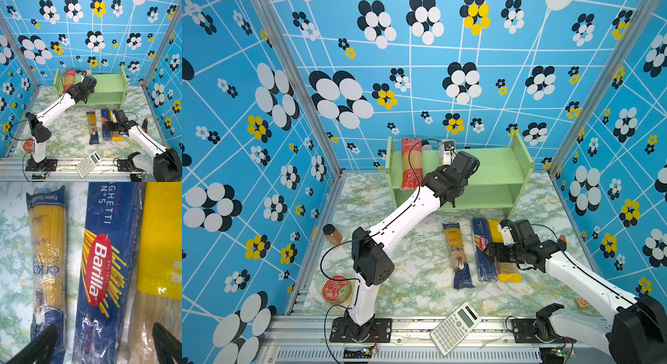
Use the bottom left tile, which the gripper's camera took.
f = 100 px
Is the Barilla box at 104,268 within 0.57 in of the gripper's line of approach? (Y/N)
N
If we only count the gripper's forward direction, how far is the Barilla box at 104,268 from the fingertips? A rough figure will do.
5 cm
